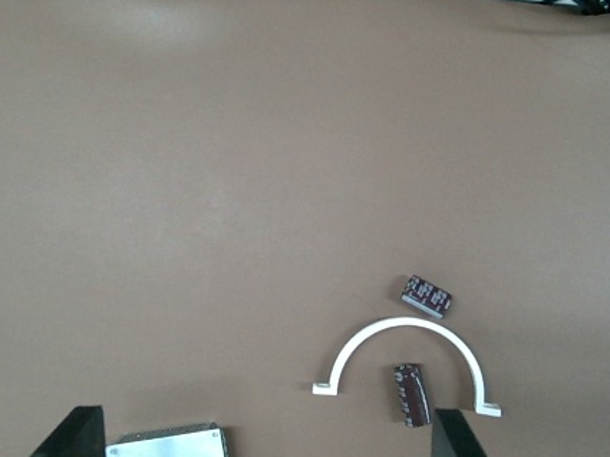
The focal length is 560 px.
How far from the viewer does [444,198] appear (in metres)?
0.62

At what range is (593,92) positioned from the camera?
62.3 centimetres

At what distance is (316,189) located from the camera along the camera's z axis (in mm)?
632

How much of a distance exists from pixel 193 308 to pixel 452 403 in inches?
12.05

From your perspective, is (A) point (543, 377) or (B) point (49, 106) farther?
(B) point (49, 106)

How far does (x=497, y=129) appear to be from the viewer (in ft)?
2.05

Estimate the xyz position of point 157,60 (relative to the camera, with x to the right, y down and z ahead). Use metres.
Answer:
(-0.174, -0.198, 0.654)

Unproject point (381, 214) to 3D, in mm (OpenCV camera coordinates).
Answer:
(85, -16, 626)

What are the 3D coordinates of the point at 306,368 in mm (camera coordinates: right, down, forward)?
(1, 156, 618)

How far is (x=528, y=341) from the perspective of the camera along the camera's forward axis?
0.61 meters

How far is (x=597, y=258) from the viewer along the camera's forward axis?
23.98 inches

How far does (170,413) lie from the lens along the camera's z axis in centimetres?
62.2

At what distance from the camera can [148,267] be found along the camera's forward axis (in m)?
0.64

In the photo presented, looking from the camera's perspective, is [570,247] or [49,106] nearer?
[570,247]

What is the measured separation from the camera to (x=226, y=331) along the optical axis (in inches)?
24.64

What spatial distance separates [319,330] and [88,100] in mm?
381

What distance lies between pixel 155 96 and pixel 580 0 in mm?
493

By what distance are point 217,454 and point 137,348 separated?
15.0 cm

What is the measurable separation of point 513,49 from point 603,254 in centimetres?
25.1

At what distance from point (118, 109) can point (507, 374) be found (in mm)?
535
